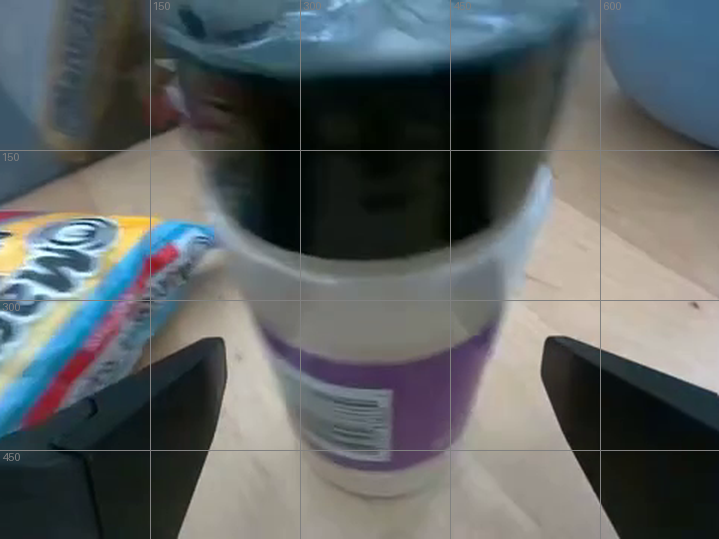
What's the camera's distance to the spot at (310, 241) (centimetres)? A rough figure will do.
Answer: Close to 5cm.
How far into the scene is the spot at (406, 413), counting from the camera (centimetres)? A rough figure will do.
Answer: Its depth is about 8cm.
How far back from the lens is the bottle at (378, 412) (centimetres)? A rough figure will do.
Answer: It's roughly 8cm from the lens.
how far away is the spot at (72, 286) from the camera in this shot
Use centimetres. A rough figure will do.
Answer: 11cm or so.
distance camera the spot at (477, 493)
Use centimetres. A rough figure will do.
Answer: I'd estimate 12cm.
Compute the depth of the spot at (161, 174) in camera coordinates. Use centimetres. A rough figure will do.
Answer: 21cm, roughly.
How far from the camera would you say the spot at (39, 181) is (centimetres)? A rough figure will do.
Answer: About 20cm.
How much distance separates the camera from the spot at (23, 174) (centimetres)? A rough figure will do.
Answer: About 19cm.
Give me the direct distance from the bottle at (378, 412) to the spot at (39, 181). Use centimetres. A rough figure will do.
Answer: ~20cm
